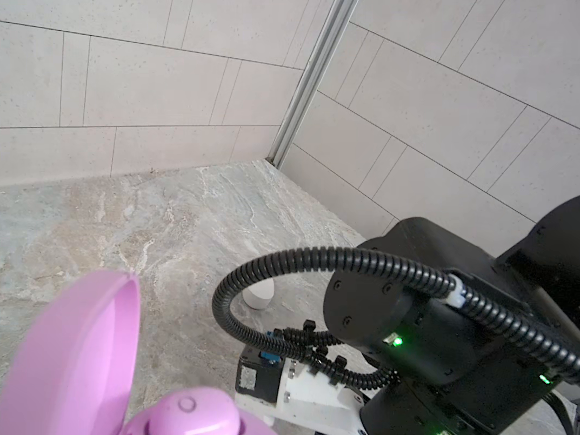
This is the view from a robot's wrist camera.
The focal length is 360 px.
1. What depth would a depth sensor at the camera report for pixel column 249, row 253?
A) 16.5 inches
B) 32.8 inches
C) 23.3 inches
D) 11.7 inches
C) 23.3 inches
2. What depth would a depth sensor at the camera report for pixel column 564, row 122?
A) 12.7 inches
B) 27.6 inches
B) 27.6 inches
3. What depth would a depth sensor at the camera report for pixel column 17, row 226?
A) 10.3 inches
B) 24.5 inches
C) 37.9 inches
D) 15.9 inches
D) 15.9 inches
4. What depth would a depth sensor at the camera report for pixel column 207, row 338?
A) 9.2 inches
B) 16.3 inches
B) 16.3 inches
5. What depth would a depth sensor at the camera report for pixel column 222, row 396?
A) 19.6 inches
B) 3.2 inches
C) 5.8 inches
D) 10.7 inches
B) 3.2 inches
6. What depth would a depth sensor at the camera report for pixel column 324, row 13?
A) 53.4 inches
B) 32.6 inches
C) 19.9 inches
B) 32.6 inches
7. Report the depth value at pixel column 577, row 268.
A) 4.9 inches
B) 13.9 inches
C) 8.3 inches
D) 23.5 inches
C) 8.3 inches
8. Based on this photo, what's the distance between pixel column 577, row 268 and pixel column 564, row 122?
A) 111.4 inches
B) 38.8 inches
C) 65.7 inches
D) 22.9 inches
D) 22.9 inches
